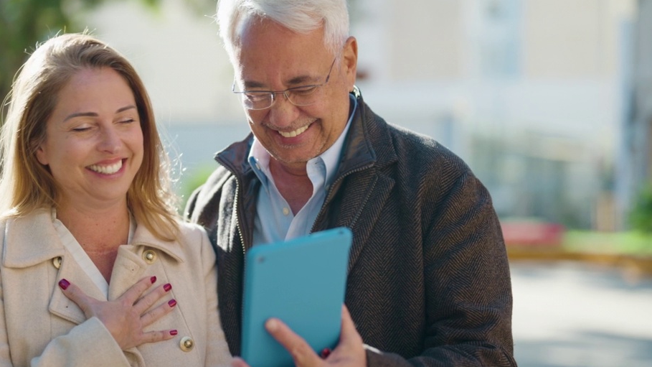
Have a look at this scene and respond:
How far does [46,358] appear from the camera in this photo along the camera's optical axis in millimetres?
2209

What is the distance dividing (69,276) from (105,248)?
6.1 inches

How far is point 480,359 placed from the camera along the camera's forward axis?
224cm

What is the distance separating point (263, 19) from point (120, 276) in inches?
29.2

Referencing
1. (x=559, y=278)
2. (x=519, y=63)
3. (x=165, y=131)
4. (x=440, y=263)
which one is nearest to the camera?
(x=440, y=263)

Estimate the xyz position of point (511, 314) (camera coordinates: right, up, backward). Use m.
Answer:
(0.45, -0.32, -2.37)

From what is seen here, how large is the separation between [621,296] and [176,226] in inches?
458

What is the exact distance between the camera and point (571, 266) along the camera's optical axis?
18139mm

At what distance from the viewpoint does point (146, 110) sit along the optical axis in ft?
8.41

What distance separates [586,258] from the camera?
18.2m

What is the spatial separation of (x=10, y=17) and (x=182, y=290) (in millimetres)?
8114

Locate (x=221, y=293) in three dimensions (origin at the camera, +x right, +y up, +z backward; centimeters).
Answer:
(-28, -30, -261)

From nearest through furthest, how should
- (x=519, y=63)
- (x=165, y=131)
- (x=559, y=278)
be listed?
1. (x=165, y=131)
2. (x=559, y=278)
3. (x=519, y=63)

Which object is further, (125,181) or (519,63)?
(519,63)

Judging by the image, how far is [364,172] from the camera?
252 cm

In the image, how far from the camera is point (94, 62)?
8.04ft

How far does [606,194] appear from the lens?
90.0ft

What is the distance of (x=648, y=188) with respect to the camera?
1781 centimetres

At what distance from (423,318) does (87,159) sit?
919 mm

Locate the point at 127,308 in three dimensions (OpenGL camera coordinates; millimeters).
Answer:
(-484, -304, -2348)

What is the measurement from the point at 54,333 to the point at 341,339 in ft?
2.49

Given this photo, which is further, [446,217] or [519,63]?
[519,63]
